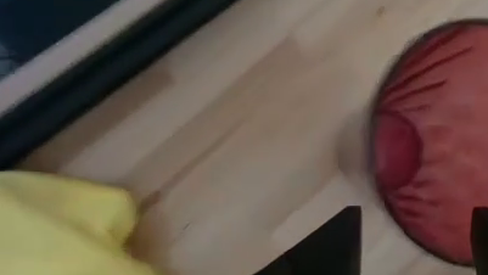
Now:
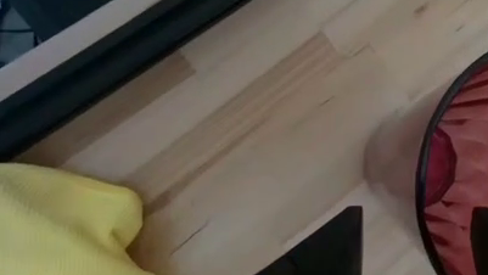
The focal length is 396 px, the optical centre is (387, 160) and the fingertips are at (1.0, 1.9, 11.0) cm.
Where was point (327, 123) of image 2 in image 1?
[301, 121]
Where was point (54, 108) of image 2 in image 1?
[48, 120]
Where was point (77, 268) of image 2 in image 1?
[76, 267]
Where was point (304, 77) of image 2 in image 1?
[277, 79]
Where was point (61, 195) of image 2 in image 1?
[60, 198]
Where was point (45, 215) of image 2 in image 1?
[48, 215]
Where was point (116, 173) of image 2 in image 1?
[110, 175]
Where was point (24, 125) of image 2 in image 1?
[22, 137]
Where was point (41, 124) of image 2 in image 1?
[36, 136]
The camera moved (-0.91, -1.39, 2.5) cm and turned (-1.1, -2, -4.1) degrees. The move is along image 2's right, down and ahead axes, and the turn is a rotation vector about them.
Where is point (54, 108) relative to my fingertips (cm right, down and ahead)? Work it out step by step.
In image 1: (48, 120)
Lens distortion: small
With the camera's turn undone = (48, 120) rotated by (1.1, 2, 4.1) degrees = (74, 91)
Shift in x = 74 - 54 = 20 px
Pixels from centre = 74 - 387 = -313 px
Depth = (focal length * move right - pixels from centre * move ahead) / shift = (396 * (-0.91) - (-313) * 2.5) / 20 = (-360.36 - (-782.5)) / 20 = 422.14 / 20 = 21.1 cm
Right of the camera ~ -18.1 cm
Down from the camera ~ -2.8 cm
From the fingertips = (right, down, depth) - fingertips = (-18.1, -2.8, 21.1) - (1.0, 1.9, 11.0) = (-19.1, -4.7, 10.1) cm
Would closing now pinch that exact spot? no
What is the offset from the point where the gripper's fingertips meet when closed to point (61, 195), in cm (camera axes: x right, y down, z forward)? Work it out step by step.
In image 1: (60, 198)
Lens distortion: small
With the camera's turn undone = (60, 198) rotated by (1.1, 2, 4.1) degrees = (81, 167)
Shift in y = 167 - 195 = -28 px
Pixels from centre = 167 - 160 = 7 px
Depth = (focal length * move down - pixels from centre * move ahead) / shift = (396 * (-1.39) - 7 * 2.5) / (-28) = (-550.44 - 17.5) / (-28) = -567.94 / (-28) = 20.3 cm
Right of the camera ~ -17.0 cm
Down from the camera ~ 1.8 cm
From the fingertips = (right, down, depth) - fingertips = (-17.0, 1.8, 20.3) - (1.0, 1.9, 11.0) = (-18.0, -0.1, 9.3) cm
Would closing now pinch that exact spot? no
